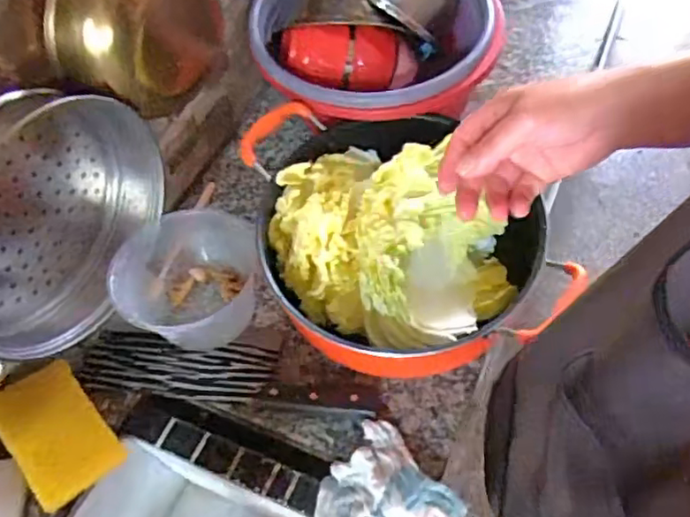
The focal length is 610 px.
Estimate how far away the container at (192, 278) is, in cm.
65.2
